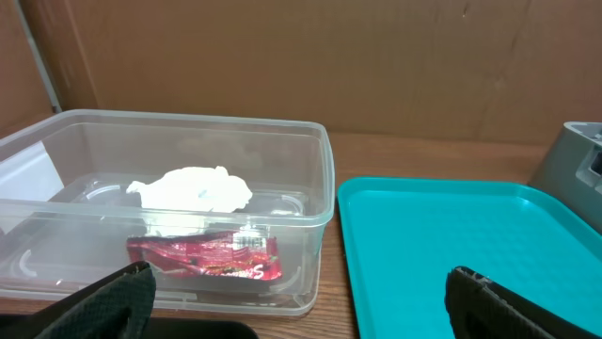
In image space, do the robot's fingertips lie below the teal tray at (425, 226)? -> Yes.
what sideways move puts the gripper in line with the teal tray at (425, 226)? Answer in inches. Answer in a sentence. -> The lateral move that lines the hand up with the teal tray is 5.9 inches to the right.
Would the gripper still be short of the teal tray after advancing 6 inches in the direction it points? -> Yes.
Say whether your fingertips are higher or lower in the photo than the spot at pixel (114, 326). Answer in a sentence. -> The fingertips are higher in the photo.
